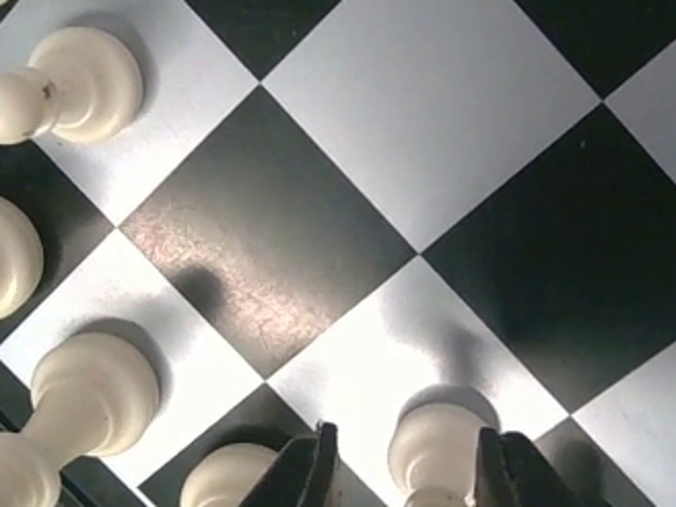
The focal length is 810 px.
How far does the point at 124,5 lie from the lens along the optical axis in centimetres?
10.8

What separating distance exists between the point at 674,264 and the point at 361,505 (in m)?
0.059

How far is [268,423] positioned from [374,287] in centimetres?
2.9

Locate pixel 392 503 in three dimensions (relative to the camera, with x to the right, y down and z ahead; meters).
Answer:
(0.008, 0.038, 0.125)

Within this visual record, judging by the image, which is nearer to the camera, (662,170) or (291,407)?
(662,170)

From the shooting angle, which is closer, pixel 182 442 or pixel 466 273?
pixel 466 273

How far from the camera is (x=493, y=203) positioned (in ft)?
0.346

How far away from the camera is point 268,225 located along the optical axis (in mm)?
114

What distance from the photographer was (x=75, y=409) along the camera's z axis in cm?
11.6

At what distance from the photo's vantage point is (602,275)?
0.346 feet

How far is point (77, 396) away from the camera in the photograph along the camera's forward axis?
0.117 metres

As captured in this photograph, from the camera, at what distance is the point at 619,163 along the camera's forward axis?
0.100 m

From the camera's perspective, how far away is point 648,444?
112mm

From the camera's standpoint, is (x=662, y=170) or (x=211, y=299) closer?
(x=662, y=170)

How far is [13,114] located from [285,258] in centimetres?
4.1

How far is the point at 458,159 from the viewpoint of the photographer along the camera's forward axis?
105 mm

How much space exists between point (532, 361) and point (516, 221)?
2.1cm

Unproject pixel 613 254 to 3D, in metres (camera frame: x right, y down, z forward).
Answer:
(0.036, 0.000, 0.104)

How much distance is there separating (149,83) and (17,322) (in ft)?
0.149

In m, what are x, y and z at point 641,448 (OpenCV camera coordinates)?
(0.043, 0.027, 0.113)

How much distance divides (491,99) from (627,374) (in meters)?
0.042
